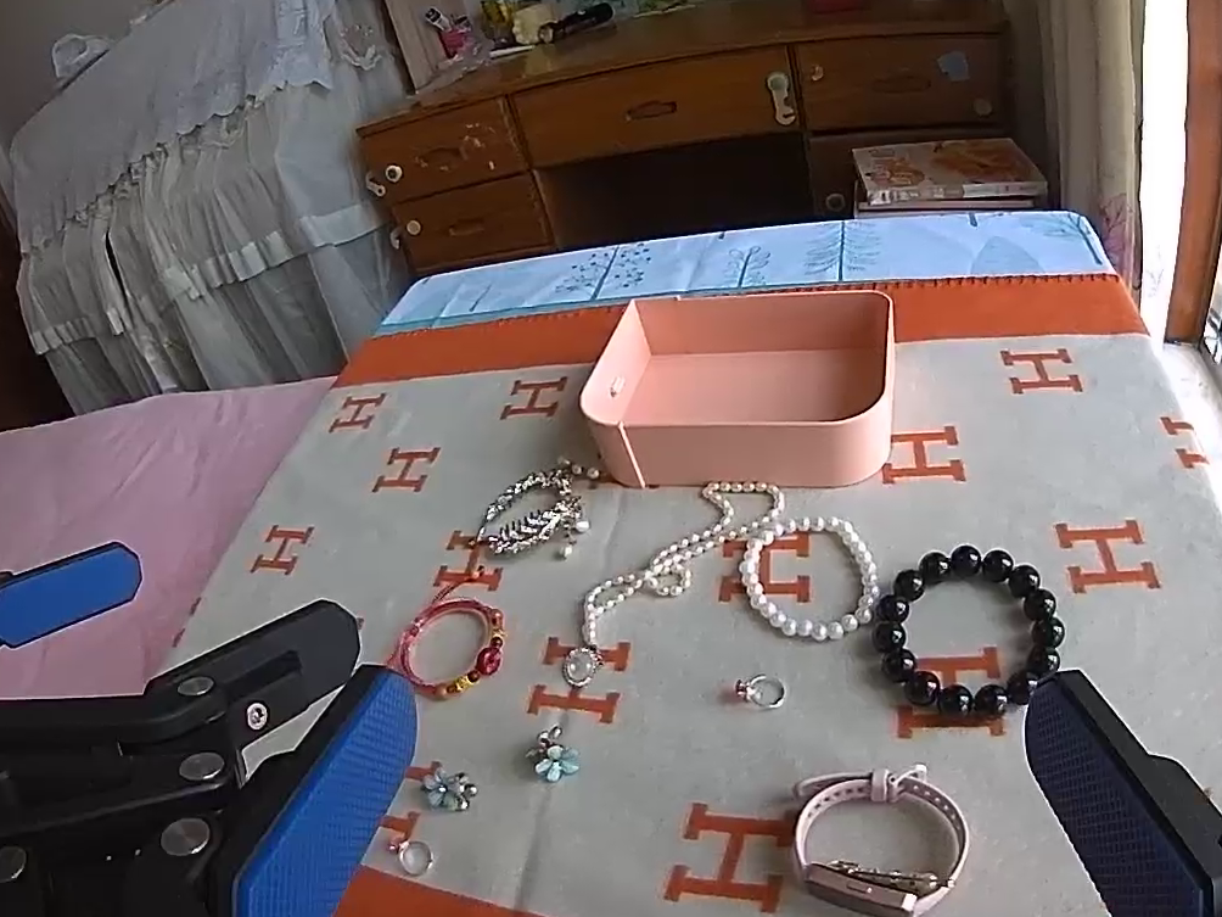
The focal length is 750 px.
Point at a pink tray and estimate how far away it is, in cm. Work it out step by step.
Position in the image: (772, 386)
Edge pixels: (583, 388), (892, 388)
Apparent size = 892 - 583 = 309 px
Real size ≈ 18.8 cm
Depth = focal length · real size / apparent size = 750 · 18.8 / 309 = 45.6 cm
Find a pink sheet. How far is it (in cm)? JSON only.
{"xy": [163, 479], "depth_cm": 82.1}
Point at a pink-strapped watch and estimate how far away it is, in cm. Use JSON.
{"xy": [893, 896], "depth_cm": 23.5}
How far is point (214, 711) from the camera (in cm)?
9.6
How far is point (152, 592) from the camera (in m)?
0.66
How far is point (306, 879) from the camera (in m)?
0.07
